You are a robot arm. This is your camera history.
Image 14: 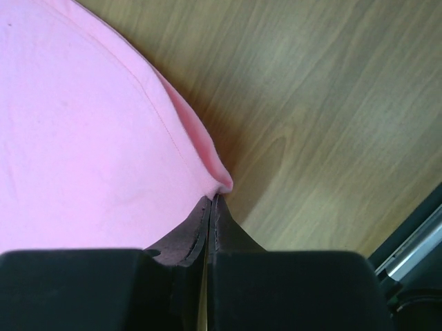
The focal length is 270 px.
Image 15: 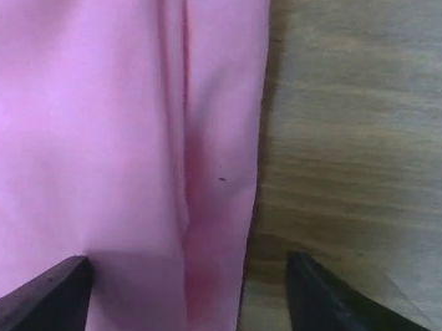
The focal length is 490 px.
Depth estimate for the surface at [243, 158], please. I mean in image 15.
around 14.4 centimetres
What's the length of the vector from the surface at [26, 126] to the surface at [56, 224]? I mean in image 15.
around 3.0 centimetres
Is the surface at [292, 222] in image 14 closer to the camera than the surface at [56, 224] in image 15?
no
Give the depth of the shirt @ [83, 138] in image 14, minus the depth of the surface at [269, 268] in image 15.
12.5 centimetres
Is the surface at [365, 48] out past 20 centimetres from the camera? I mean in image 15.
no
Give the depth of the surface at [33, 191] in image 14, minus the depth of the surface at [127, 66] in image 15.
19.4 centimetres
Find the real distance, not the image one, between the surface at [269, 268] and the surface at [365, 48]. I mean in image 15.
around 7.4 centimetres
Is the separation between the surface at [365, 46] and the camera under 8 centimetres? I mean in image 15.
no
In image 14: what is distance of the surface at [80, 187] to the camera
around 30.3 centimetres
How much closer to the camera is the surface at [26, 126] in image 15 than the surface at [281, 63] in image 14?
6.8 centimetres
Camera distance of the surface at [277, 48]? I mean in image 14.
around 21.1 centimetres
